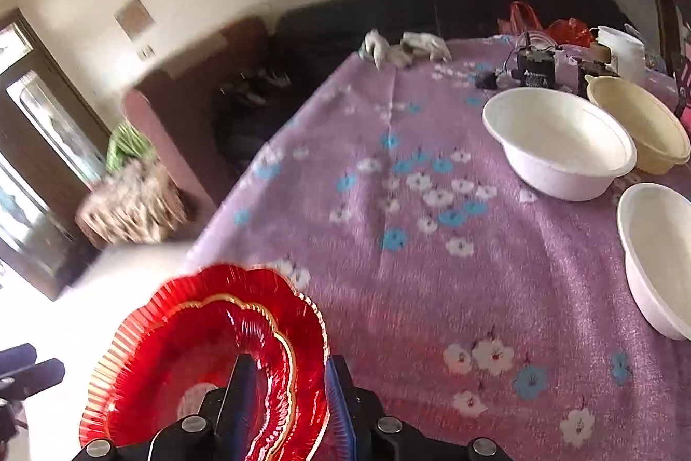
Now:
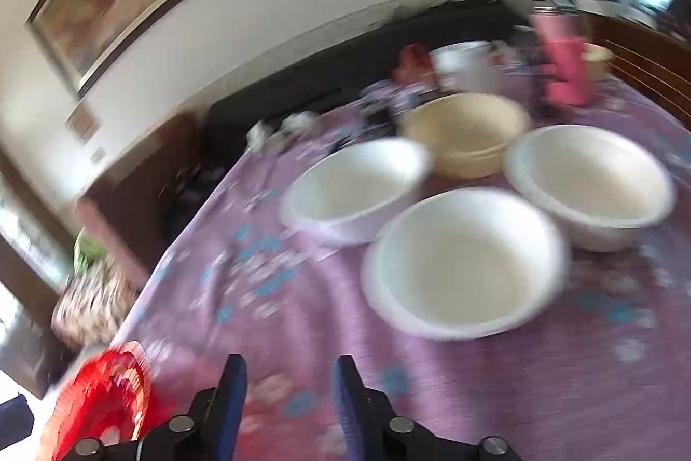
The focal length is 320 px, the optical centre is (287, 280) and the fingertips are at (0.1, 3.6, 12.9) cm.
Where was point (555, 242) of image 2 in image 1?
out of view
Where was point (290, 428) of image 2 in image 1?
[524, 411]
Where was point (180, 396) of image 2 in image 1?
[343, 341]
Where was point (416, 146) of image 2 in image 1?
[613, 119]
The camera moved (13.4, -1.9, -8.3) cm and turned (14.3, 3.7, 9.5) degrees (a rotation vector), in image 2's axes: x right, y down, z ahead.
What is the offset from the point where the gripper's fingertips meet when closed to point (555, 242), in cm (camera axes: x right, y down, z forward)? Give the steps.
Match in image 1: out of view, so can't triangulate
Depth by eye ≈ 14.0 cm
Right of the camera ≈ 16.1 cm
Down from the camera ≈ -2.3 cm
From the fingertips = (right, down, depth) - fingertips = (16.1, -2.3, 14.0) - (0.1, 3.6, 12.9) = (16.0, -5.9, 1.1) cm
Between the fingers? no
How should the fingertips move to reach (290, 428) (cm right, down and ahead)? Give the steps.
Match in image 1: (524, 411)
Lens distortion: too large to triangulate
Depth by eye ≈ 20.2 cm
Right of the camera ≈ 0.2 cm
Down from the camera ≈ 10.1 cm
From the fingertips = (right, down, depth) - fingertips = (0.2, 10.1, 20.2) - (0.1, 3.6, 12.9) = (0.1, 6.5, 7.3) cm
Between the fingers? no
